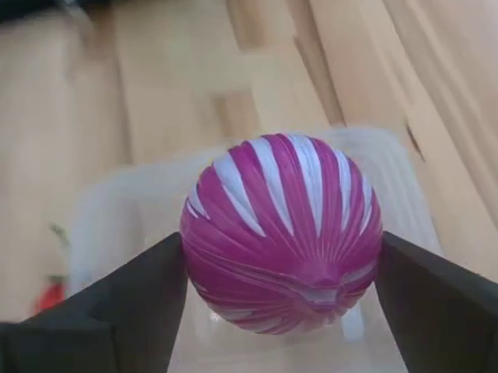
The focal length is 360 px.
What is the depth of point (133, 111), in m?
0.261
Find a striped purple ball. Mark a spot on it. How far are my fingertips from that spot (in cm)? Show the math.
Where the fingertips would meet: pixel (283, 243), depth ≈ 10.9 cm
Striped purple ball: pixel (282, 228), depth ≈ 8.3 cm
Ahead = object depth - fingertip depth = 8.3 - 10.9 = -2.6 cm
Right of the fingertips ≈ -0.3 cm
Down from the fingertips ≈ -0.8 cm
Straight-line distance = √(ahead² + right² + down²) = √((-2.6)² + (-0.3)² + (-0.8)²) = 2.7 cm
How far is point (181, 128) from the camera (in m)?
0.250
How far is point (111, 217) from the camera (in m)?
0.194
